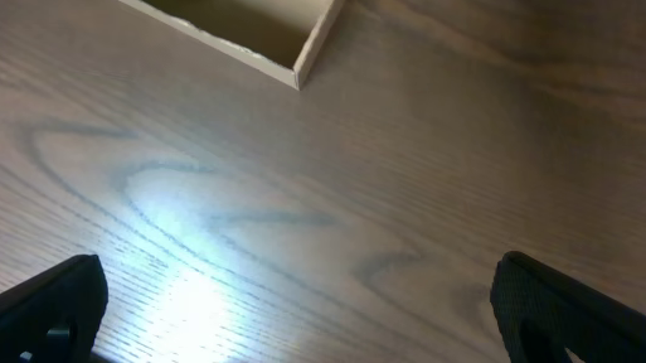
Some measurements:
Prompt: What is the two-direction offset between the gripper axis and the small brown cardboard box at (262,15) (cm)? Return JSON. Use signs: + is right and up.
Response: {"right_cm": -3.2, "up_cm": 1.6}

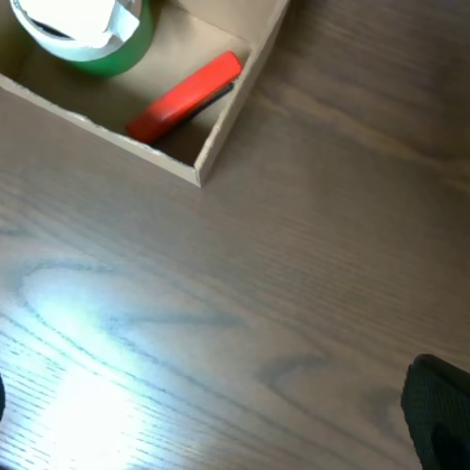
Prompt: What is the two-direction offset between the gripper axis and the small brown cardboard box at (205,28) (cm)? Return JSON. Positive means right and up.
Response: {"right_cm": 0.3, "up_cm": 8.1}

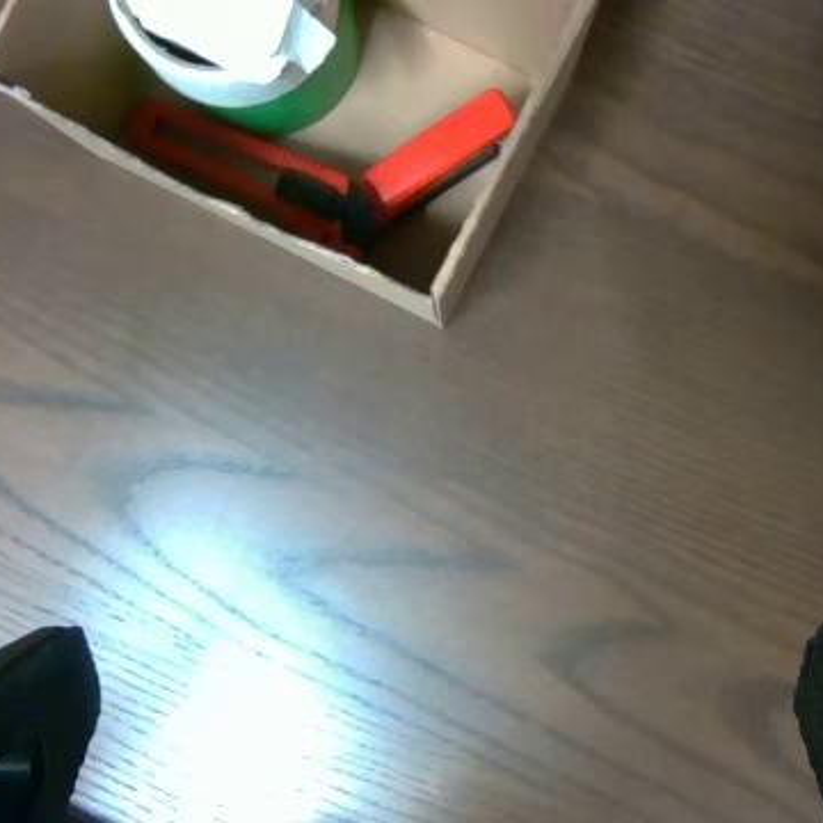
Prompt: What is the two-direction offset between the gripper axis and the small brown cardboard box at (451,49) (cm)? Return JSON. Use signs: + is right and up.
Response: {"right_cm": 0.3, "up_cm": 8.1}

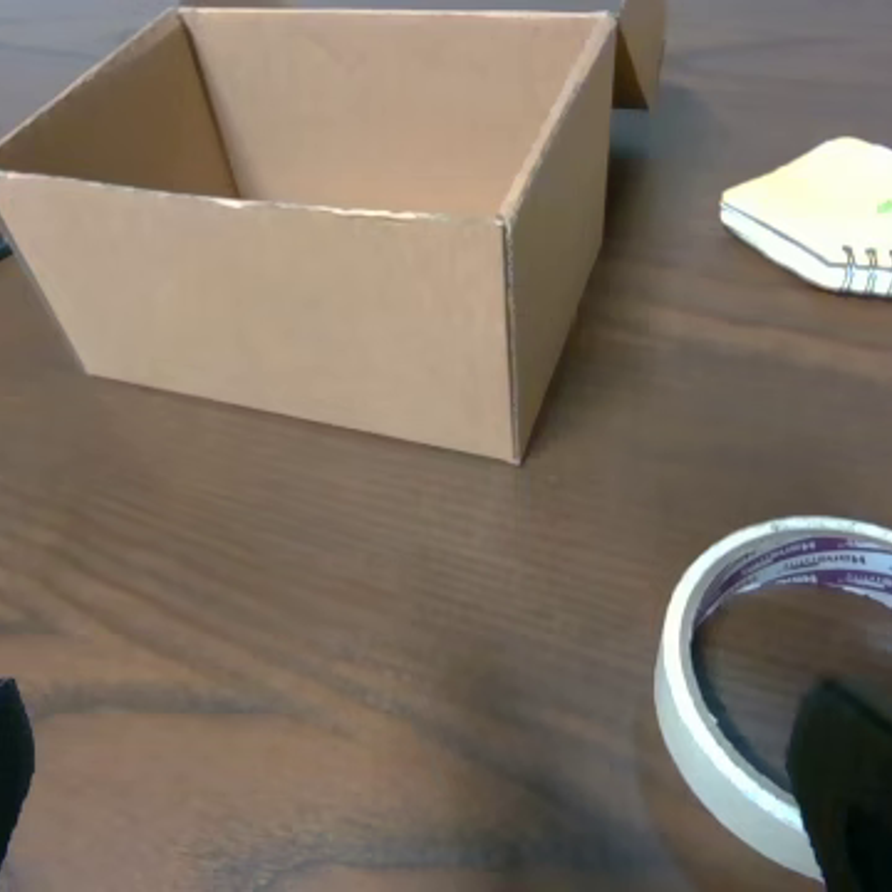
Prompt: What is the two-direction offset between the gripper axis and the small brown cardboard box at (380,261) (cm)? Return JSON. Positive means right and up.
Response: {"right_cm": -0.8, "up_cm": 2.3}

